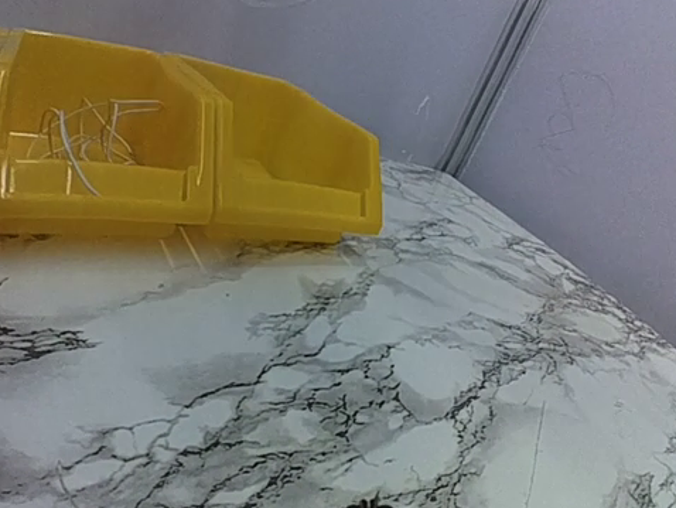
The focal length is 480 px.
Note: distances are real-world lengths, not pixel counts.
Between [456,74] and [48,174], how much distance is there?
2.039 ft

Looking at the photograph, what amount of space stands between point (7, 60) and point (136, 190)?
3.95 inches

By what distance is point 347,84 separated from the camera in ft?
1.928

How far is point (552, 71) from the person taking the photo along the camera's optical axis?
64.1 centimetres

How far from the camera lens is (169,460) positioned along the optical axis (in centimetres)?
14.2

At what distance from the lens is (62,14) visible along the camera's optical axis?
0.363 m

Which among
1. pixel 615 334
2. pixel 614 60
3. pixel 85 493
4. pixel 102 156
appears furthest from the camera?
pixel 614 60

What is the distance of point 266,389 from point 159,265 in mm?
94

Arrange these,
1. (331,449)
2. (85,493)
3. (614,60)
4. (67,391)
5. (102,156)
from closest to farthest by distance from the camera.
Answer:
(85,493), (67,391), (331,449), (102,156), (614,60)

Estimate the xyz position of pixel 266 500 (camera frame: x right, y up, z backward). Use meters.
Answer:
(-0.025, -0.081, -0.142)

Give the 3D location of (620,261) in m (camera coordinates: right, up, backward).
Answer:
(0.376, -0.006, -0.562)

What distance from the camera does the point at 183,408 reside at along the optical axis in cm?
16.4

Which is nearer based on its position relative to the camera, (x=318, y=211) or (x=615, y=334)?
(x=318, y=211)

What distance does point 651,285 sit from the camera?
0.525 m

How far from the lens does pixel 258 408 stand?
17.9 cm

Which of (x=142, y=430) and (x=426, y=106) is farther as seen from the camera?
(x=426, y=106)

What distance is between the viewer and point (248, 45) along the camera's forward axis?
49.0cm

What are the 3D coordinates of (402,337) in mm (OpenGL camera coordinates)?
(36, -47, -264)

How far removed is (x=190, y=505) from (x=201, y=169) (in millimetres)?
163

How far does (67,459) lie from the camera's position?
0.125 meters

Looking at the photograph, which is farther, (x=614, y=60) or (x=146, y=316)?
(x=614, y=60)

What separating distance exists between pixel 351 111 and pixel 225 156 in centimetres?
40.5

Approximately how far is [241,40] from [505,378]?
42.9 cm
